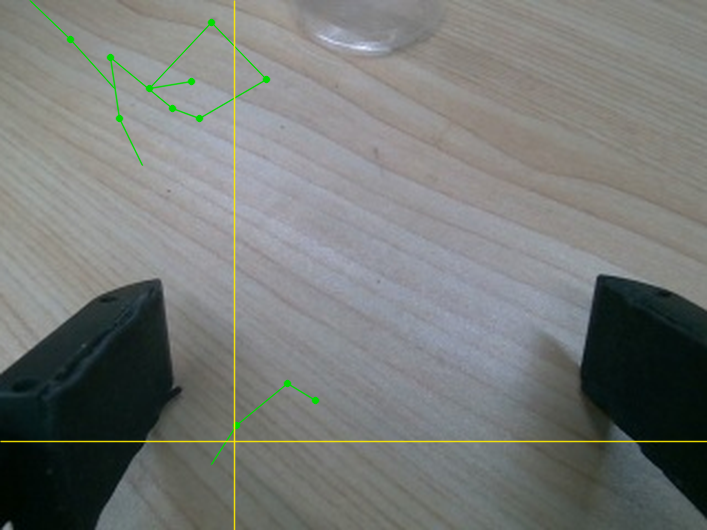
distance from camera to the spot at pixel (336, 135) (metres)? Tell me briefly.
Close to 0.131m.
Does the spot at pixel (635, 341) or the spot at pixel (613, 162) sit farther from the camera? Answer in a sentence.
The spot at pixel (613, 162) lies farther out.
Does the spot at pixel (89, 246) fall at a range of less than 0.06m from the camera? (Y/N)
N
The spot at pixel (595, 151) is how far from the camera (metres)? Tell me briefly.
0.130m.
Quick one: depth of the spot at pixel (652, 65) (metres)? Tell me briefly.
Estimated at 0.147m.
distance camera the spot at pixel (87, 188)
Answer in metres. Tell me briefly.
0.120m, roughly.
